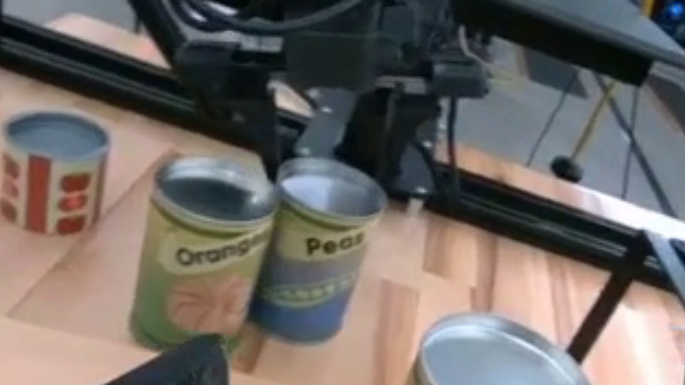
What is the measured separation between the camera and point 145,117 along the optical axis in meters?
0.642

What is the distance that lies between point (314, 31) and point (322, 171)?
0.089m

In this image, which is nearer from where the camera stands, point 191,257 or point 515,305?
point 191,257

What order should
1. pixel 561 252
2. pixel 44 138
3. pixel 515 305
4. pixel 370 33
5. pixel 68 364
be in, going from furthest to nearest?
pixel 561 252 > pixel 515 305 > pixel 44 138 > pixel 370 33 > pixel 68 364

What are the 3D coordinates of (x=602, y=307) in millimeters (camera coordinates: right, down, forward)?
(118, 52, 308)

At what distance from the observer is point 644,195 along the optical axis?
9.390ft

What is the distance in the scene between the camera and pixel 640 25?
3.236ft

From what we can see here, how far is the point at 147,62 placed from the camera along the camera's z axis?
68.7cm

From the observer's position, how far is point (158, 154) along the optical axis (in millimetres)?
593

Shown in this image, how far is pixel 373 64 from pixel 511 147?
2.538m

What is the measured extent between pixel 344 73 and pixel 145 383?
299 millimetres

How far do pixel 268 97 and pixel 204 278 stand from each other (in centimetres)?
11.4

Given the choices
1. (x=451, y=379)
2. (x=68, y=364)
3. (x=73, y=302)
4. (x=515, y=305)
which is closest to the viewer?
(x=451, y=379)

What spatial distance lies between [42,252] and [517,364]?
0.319 m

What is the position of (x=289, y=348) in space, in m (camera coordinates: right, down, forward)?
(-0.031, 0.097, 0.438)

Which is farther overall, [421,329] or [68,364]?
[421,329]

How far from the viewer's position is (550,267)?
610mm

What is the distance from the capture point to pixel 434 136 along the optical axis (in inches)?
26.76

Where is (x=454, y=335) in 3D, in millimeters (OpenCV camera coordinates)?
(42, 53, 257)

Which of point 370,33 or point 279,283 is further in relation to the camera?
point 279,283

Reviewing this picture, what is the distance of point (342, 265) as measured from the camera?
42.8cm

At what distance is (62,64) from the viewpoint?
2.136 ft

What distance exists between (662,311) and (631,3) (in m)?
0.666
